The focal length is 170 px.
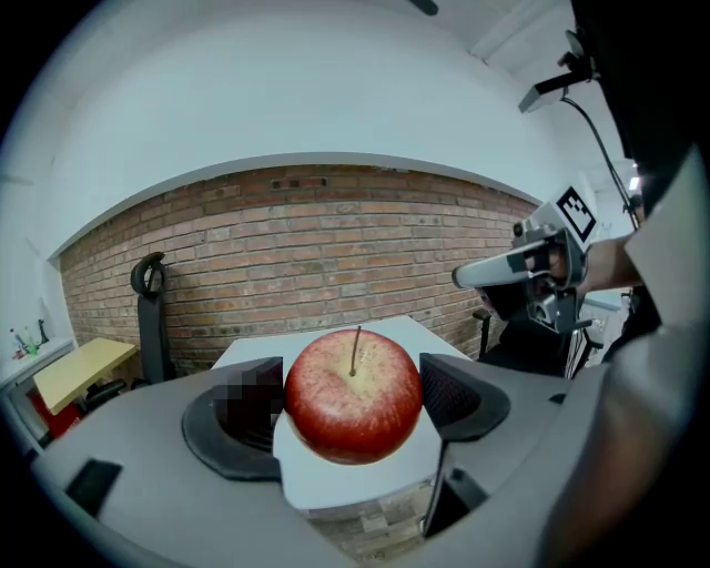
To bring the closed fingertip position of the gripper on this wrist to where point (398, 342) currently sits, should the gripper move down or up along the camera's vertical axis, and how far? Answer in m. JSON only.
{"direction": "down", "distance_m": 0.157}

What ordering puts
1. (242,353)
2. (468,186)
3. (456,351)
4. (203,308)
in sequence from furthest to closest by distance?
(468,186)
(203,308)
(242,353)
(456,351)

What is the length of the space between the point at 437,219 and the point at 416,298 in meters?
0.410

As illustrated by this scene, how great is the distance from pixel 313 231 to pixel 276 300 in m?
0.312

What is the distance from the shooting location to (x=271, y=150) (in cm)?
43.0

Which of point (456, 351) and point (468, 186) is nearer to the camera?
point (456, 351)

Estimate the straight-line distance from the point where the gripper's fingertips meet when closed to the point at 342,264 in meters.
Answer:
0.584

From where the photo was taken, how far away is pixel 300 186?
597 millimetres

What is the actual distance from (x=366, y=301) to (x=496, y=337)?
111.9cm

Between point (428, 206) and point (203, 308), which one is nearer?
point (203, 308)

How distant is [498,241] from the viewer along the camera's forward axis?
878 mm

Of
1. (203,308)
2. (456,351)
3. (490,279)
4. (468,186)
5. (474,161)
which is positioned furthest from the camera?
(468,186)

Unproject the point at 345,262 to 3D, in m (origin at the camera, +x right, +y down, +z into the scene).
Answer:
(-0.032, -0.078, 0.680)

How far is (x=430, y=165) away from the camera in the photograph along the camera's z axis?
585 mm

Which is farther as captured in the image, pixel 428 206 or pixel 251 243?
pixel 428 206

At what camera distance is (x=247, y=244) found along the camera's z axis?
1.914ft

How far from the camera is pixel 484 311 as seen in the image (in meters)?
0.746

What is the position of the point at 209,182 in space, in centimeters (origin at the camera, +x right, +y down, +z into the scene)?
(-59.2, -40.6, 49.8)

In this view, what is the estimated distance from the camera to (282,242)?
0.615 metres

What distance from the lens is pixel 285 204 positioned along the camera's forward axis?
0.596 metres

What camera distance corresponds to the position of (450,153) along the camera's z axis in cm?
57.6

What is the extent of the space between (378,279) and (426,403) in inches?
25.89

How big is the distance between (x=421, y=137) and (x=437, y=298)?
0.753 metres

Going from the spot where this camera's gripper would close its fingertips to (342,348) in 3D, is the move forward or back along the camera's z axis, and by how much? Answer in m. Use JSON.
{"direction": "back", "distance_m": 0.037}

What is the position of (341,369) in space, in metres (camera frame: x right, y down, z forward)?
(-0.005, 0.038, 0.066)

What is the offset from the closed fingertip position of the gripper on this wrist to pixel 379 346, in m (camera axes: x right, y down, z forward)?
(0.004, -0.023, -0.036)

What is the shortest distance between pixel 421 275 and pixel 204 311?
3.221 ft
